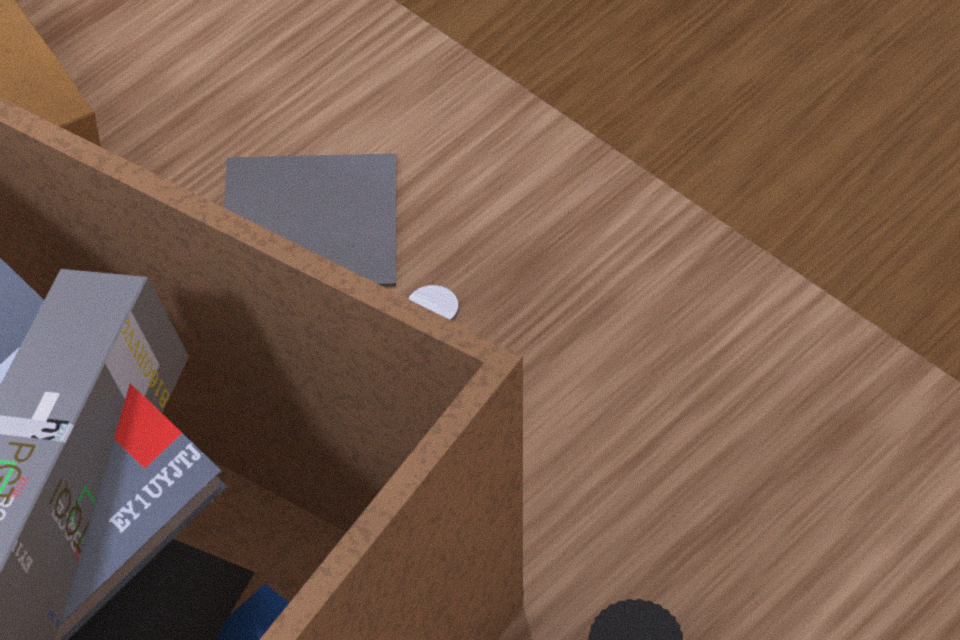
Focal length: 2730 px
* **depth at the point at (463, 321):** 1.24 m.
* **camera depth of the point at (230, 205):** 1.29 m.
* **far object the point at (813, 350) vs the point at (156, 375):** The point at (813, 350).
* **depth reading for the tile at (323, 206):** 1.29 m.
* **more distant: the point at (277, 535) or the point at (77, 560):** The point at (277, 535).
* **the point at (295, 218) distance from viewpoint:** 1.28 m.
